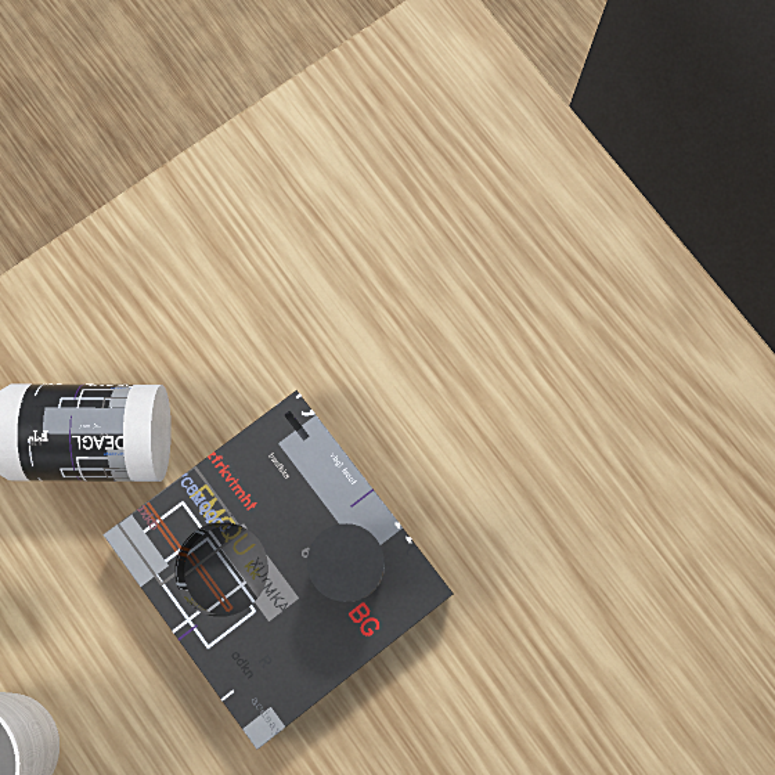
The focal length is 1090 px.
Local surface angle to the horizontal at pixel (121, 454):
35°
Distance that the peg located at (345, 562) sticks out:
1.8 inches
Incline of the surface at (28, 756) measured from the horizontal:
89°
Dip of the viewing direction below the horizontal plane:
79°
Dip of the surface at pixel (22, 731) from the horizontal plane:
89°
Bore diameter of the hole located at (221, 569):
2.0 inches
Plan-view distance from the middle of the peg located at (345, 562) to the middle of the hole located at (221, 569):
2.8 inches
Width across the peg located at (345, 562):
1.6 inches
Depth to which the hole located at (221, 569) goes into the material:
1.1 inches
